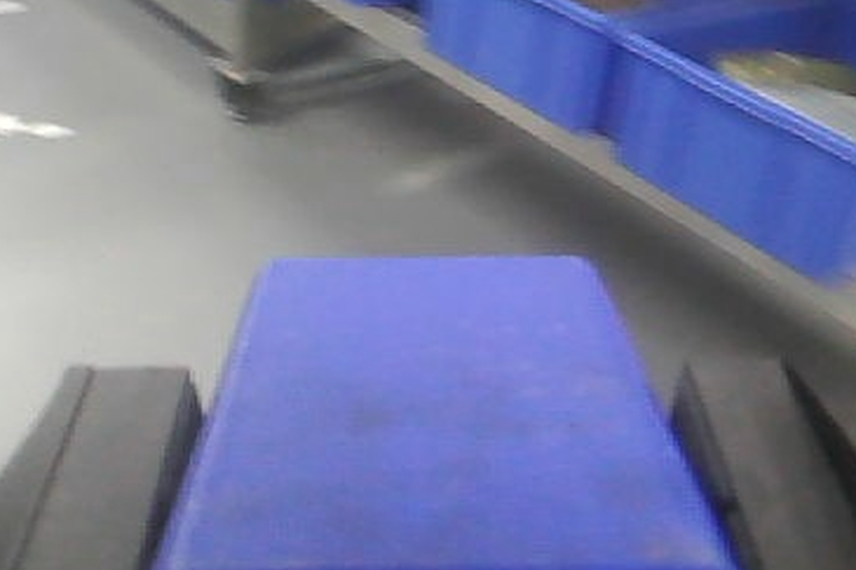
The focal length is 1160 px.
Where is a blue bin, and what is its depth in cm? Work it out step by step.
Position in the image: (442, 517)
Opposite edges: (181, 492), (702, 492)
Apparent size = 702 − 181 = 521 px
Actual size ≈ 4.2 cm
Depth = focal length × actual size ÷ apparent size = 1160 × 4.2 ÷ 521 = 9.4 cm
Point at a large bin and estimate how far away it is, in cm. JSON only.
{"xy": [831, 200], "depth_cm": 125.1}
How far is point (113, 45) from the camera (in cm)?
250.8
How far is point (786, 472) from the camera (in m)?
0.098
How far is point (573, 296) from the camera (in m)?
0.121
